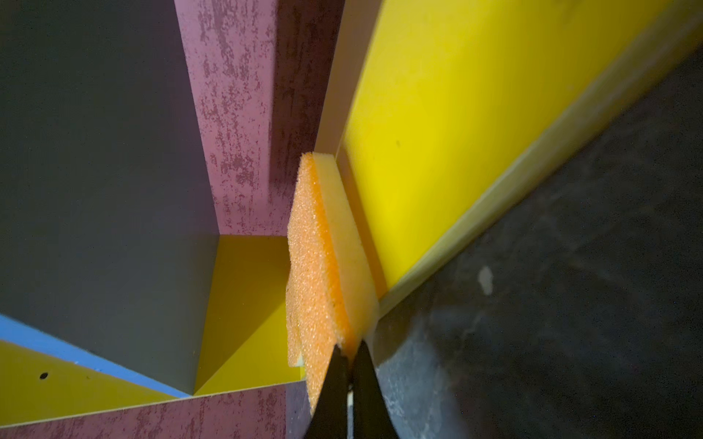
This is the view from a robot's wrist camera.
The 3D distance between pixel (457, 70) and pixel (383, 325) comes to 0.11 metres.
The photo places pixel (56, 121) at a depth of 0.09 metres.
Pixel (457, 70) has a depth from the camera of 0.07 metres.
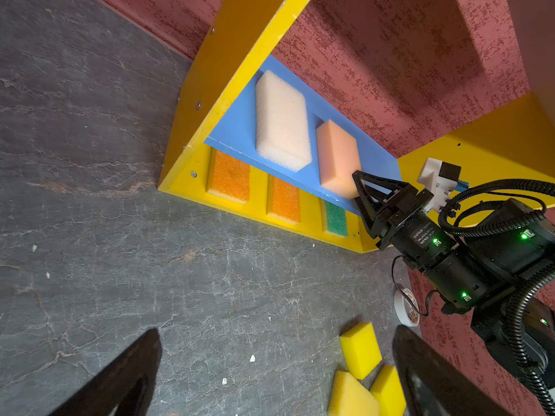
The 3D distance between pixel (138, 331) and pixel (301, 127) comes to 0.30 metres.
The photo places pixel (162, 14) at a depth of 0.41 metres.
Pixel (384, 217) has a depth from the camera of 0.30 metres.
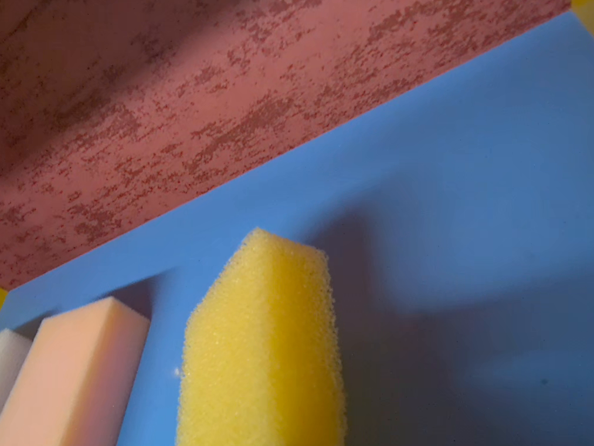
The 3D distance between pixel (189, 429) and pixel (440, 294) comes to 0.10 metres.
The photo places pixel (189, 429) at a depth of 0.12 metres.
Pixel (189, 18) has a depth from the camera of 0.29 metres.
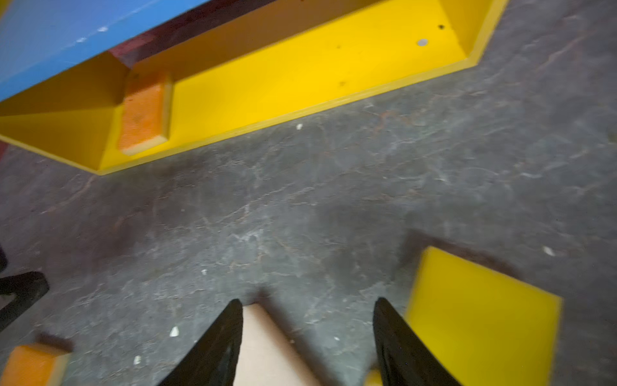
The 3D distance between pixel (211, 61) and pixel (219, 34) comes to 0.05 metres.
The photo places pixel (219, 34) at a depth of 0.33 metres.
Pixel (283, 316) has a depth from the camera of 0.20 metres.
